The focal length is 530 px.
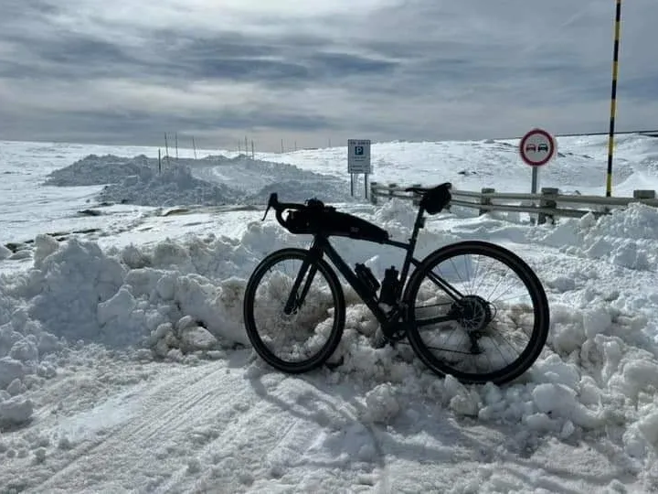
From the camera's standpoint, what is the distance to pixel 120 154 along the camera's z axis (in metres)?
73.5

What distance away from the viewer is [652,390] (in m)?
3.00

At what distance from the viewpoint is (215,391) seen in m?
3.51

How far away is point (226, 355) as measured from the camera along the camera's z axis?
4.10m

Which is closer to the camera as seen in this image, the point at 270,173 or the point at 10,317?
the point at 10,317

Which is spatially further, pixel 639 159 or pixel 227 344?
pixel 639 159

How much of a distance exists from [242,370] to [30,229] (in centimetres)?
1252

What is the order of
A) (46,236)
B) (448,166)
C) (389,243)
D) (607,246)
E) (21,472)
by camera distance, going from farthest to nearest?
(448,166) → (607,246) → (46,236) → (389,243) → (21,472)

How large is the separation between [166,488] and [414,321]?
177 centimetres

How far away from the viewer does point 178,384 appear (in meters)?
3.61

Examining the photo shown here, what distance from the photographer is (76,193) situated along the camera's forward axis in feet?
87.4

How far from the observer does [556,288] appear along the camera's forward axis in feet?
16.8

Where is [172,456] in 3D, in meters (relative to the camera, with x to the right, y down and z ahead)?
(-0.82, 1.10, 2.79)

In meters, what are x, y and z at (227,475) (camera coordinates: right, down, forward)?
(-0.50, 1.13, 2.62)

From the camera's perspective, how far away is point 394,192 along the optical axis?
18.5 meters

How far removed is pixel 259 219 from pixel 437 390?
376 inches

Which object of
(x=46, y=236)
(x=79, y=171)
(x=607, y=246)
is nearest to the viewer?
(x=46, y=236)

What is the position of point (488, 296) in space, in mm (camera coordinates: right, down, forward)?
(1134, 354, 3752)

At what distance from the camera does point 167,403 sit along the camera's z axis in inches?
132

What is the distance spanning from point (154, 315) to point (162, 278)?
35 cm

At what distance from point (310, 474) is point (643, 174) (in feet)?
148

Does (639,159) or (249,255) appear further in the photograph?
(639,159)

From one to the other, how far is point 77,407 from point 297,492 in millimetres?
1683
